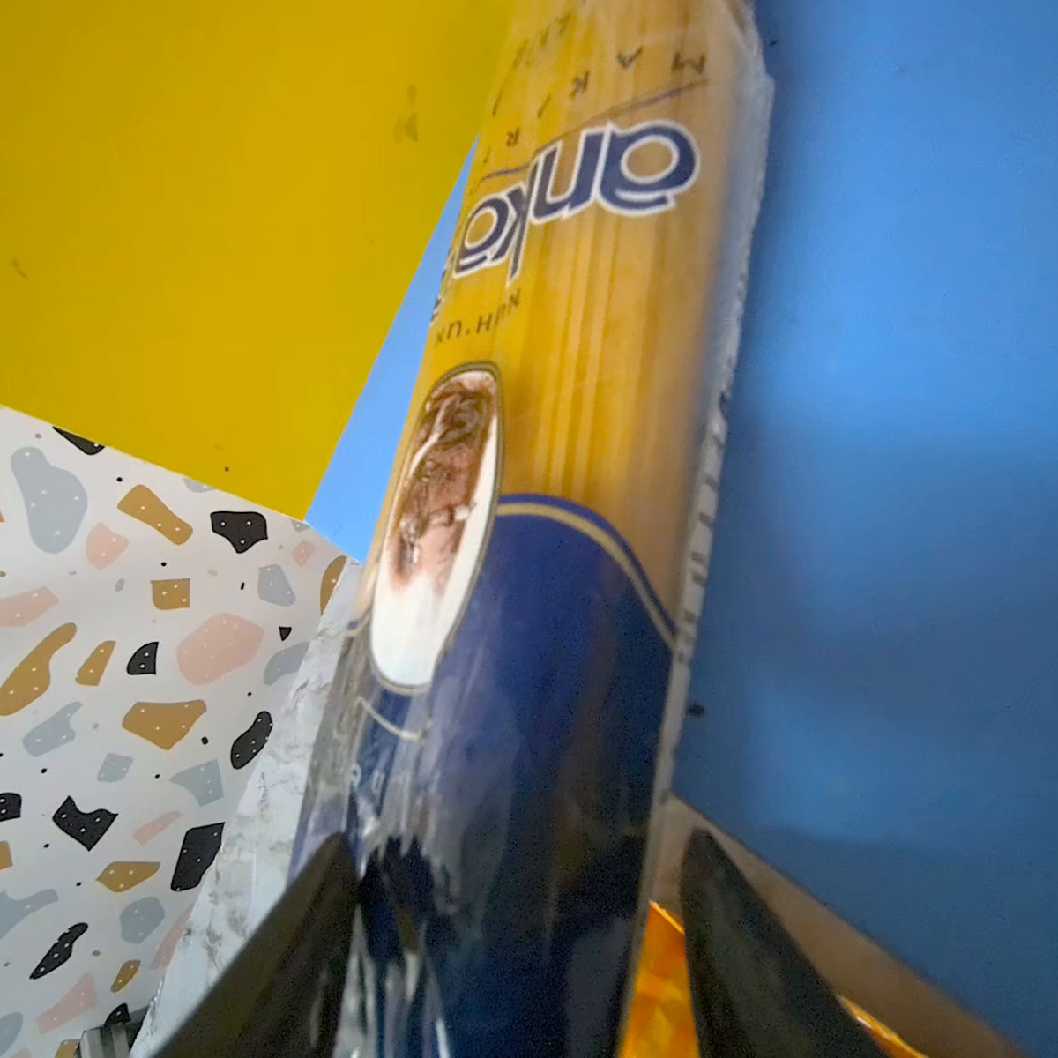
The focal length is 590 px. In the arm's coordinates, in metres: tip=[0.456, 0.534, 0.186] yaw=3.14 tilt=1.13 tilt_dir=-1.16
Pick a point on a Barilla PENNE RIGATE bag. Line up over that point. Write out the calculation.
Barilla PENNE RIGATE bag: at (458, 729)
Going straight down, the gripper lands at: (511, 861)
Gap right in the image ≈ 0.012 m (measured in the arm's xy plane; from this camera angle, the point appears left of the landing spot)
Gap up in the image ≈ 0.014 m
Image right, in the arm's axes = (cos(yaw), sin(yaw)) = (cos(3.14), sin(3.14)) = (-1.000, 0.002)
Image up, in the arm's axes = (-sin(yaw), cos(yaw)) = (-0.002, -1.000)
Move = gap right × image right + gap up × image up = 0.012 × (-1.000, 0.002) + 0.014 × (-0.002, -1.000) = (-0.012, -0.014) m
New position = tip + move = (0.456, 0.534) + (-0.012, -0.014) = (0.444, 0.520) m
Distance to move = √((-0.012)² + (-0.014)²) = 0.018 m
Lined up before the move (within 0.02 m)? 0.018 < 0.02, so yes
